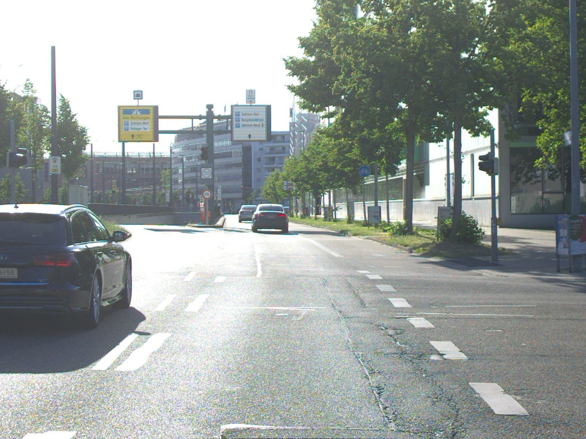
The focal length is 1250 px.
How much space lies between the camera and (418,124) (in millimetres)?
48117

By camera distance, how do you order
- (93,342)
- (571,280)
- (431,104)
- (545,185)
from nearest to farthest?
(93,342), (571,280), (431,104), (545,185)

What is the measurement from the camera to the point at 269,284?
2215 centimetres

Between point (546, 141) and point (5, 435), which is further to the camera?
point (546, 141)

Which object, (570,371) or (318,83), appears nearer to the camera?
(570,371)

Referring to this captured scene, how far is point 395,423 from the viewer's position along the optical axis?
8.82 m

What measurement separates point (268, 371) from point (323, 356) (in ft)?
3.92

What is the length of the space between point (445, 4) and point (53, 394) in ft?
92.6

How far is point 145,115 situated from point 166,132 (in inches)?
67.9

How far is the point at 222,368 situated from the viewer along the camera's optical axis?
11.3 metres

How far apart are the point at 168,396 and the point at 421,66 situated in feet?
104

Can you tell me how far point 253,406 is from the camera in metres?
9.30

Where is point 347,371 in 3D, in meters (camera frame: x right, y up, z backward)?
(0.49, -1.35, -11.18)

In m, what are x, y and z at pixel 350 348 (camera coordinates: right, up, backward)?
(0.59, -1.31, -12.87)

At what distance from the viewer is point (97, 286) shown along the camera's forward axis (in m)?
13.9

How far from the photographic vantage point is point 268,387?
1016cm

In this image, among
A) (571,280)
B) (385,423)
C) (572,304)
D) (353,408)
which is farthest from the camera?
(571,280)

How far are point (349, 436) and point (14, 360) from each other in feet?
15.1

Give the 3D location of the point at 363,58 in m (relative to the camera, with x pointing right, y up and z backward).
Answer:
(2.19, 4.97, -38.90)

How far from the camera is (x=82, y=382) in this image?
10.4 meters

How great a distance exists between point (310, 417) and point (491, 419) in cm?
129

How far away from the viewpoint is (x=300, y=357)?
473 inches

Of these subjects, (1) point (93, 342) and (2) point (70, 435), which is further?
(1) point (93, 342)
